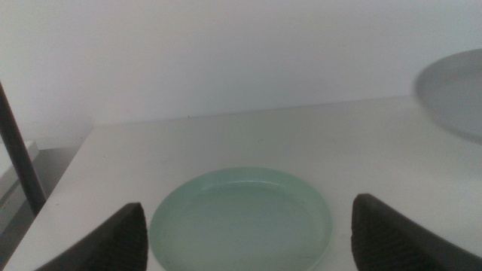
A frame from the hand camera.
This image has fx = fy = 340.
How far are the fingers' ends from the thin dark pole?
It's 388 mm.
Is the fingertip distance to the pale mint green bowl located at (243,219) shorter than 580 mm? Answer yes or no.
Yes.
